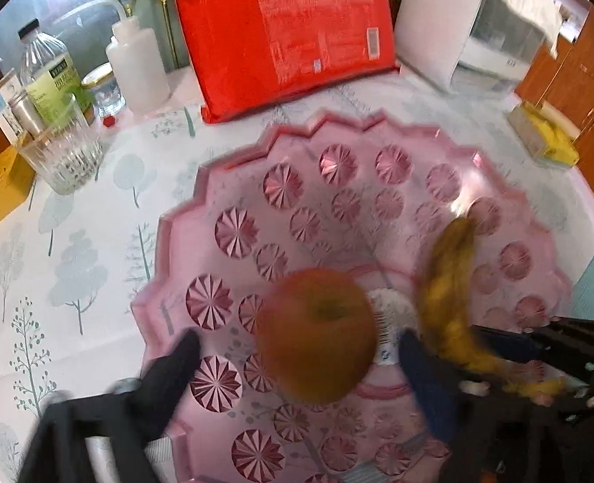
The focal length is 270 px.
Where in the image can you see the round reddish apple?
[318,335]

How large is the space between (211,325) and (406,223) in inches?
6.12

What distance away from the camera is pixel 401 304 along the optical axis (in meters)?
0.18

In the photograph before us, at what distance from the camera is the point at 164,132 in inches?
10.09

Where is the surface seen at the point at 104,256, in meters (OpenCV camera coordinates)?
(-0.164, 0.010, 0.188)

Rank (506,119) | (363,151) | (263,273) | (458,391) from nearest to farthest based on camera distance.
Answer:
(458,391), (263,273), (363,151), (506,119)

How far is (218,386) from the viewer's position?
114 mm

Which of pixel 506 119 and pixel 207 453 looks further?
pixel 506 119

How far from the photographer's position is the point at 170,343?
0.11m

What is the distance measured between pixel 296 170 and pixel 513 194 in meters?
0.17

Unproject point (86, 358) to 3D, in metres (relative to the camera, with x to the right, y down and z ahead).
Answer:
(-0.164, 0.087, 0.147)

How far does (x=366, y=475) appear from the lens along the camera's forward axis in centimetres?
10.4

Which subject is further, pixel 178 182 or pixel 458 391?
pixel 178 182

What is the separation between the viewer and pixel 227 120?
0.27 meters

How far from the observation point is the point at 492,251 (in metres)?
0.17

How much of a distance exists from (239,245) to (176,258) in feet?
0.13

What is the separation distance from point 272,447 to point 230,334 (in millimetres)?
65

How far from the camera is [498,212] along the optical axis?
0.551 ft
